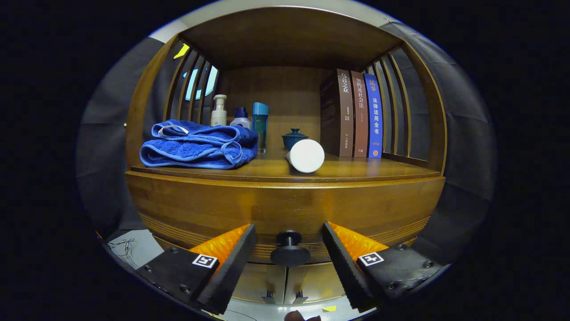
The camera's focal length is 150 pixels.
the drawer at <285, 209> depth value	14 cm
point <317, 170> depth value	17 cm
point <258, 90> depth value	43 cm
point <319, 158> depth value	15 cm
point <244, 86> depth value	42 cm
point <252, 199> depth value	13 cm
